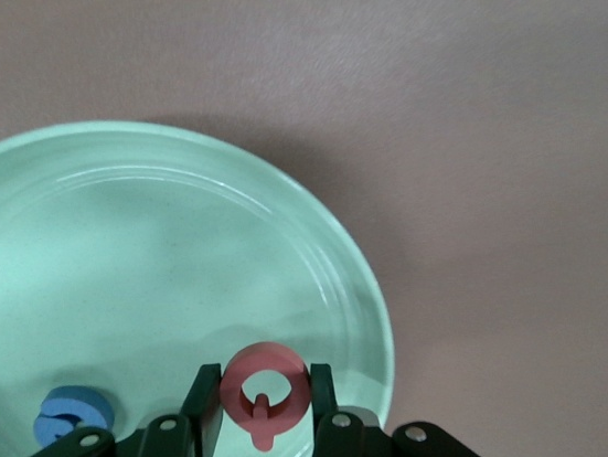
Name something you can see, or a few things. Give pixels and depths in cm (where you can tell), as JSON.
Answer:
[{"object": "pink ring-shaped toy letter", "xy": [262, 390]}, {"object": "pale green plate", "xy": [68, 252], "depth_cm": 16.6}]

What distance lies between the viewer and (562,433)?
0.214 m

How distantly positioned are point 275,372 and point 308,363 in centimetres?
1.5

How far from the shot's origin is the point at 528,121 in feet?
0.569

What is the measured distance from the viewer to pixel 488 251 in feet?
0.610

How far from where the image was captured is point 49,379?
0.179 m

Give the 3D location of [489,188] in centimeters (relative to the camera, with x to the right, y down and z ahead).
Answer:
(7.7, -1.7, 17.9)

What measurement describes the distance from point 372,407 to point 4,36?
7.74 inches

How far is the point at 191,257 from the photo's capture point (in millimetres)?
172

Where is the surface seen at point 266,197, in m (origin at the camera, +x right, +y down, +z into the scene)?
(-0.014, -0.012, 0.159)

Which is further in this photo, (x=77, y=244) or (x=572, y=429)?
(x=572, y=429)

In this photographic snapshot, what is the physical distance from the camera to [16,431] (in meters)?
0.181

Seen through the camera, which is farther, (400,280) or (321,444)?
(400,280)

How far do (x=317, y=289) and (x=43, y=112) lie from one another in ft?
0.411

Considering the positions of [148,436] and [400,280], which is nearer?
[148,436]

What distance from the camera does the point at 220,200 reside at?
165 millimetres

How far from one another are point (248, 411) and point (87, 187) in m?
0.103

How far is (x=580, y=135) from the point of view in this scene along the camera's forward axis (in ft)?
0.581
